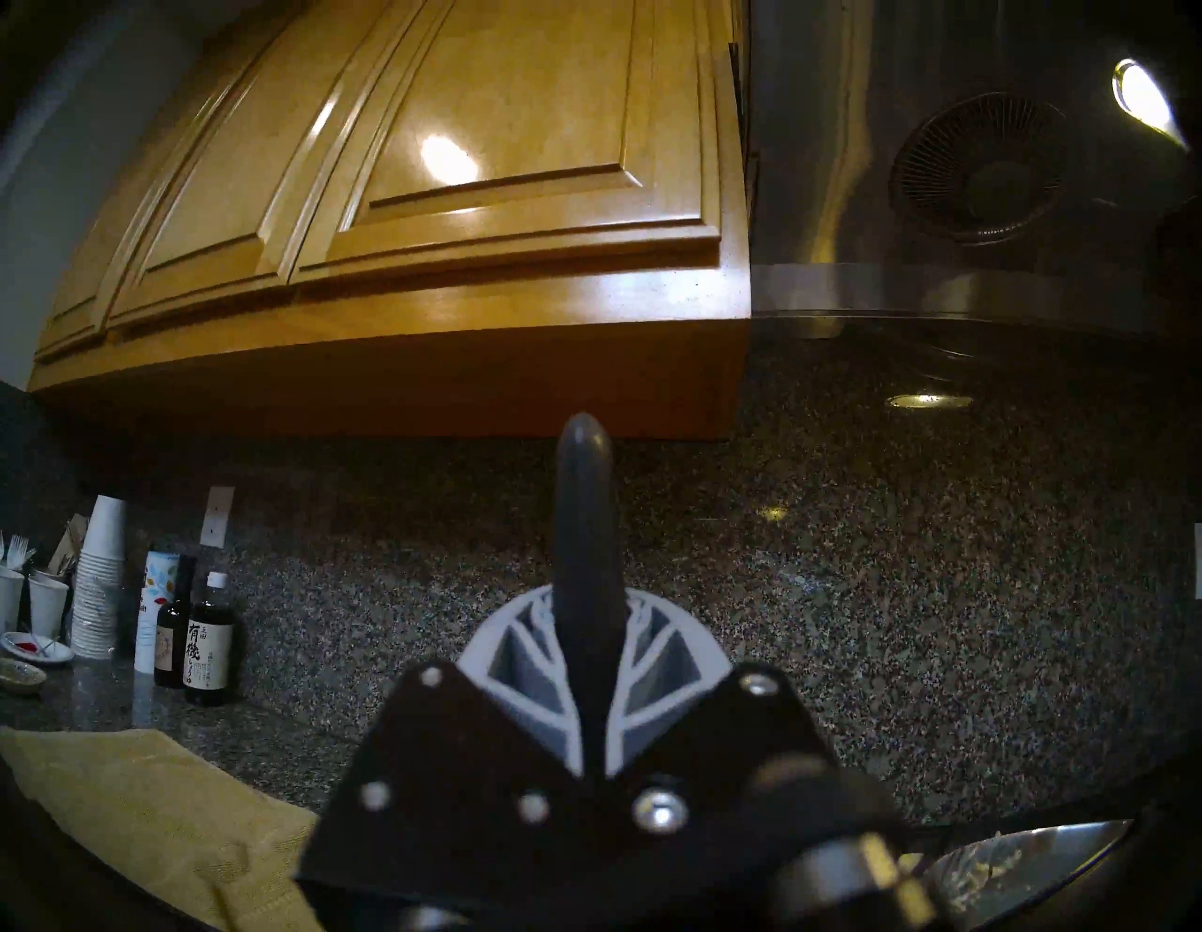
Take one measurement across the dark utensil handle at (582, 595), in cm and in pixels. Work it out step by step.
Real size ≈ 1.7 cm
Edge pixels: (552, 599), (625, 591)
Size in the image = √((625 - 552)² + (599 - 591)²) = 73 px
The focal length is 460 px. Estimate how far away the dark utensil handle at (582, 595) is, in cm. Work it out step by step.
Depth = focal length · real size / size in the image = 460 · 1.7 / 73 = 10.7 cm
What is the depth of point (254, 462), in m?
0.757
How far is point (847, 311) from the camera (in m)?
0.547
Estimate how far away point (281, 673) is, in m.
0.638
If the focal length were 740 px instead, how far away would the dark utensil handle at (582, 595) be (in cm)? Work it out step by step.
Depth = focal length · real size / size in the image = 740 · 1.7 / 73 = 17.2 cm
